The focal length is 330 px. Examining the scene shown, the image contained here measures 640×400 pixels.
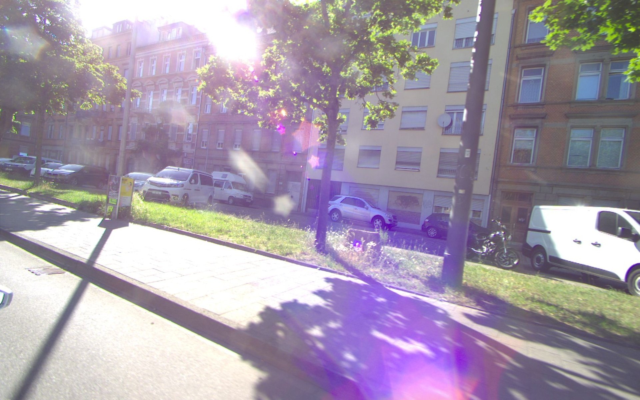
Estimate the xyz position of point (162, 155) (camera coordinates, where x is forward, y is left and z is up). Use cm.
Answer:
(3613, 1747, 561)

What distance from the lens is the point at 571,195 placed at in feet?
60.3

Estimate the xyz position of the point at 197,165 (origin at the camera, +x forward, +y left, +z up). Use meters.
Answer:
(34.01, 12.78, 4.37)

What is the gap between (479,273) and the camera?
7429mm

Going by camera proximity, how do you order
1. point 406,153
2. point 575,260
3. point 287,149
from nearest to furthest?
point 575,260 < point 406,153 < point 287,149

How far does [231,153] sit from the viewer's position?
103 ft

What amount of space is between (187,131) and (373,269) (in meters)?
33.8

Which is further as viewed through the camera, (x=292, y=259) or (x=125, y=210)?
(x=125, y=210)

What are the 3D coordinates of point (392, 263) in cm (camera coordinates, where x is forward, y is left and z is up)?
(660, -143, -104)

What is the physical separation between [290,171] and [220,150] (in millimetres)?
8674

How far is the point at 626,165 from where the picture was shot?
56.3 ft

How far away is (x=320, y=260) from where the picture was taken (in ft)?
21.9

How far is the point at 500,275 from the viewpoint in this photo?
7.43 m

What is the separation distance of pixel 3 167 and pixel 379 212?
27654 millimetres

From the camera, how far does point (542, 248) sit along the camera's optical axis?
10287 millimetres

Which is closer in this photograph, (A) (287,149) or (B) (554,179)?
(B) (554,179)

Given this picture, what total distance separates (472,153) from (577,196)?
668 inches

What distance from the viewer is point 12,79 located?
12268 millimetres

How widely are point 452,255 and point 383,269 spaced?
4.36ft

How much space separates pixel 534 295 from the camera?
6041 mm

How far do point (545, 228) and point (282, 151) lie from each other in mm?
21750

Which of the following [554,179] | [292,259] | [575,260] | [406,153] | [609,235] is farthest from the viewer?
[406,153]

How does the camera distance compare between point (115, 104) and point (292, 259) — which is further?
point (115, 104)
